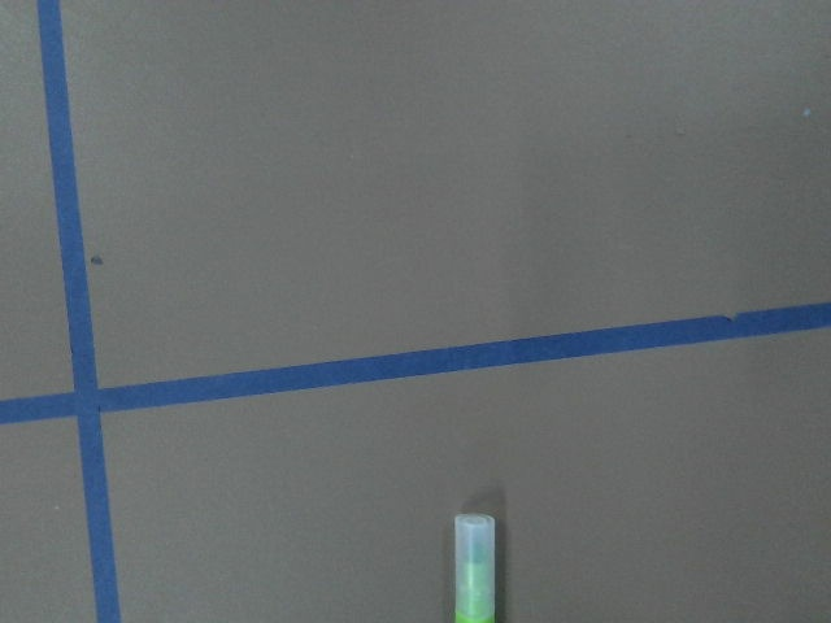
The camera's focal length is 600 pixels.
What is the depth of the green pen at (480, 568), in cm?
23.7
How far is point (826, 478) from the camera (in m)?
0.24
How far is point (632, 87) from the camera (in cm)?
24.9
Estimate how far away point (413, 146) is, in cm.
25.2
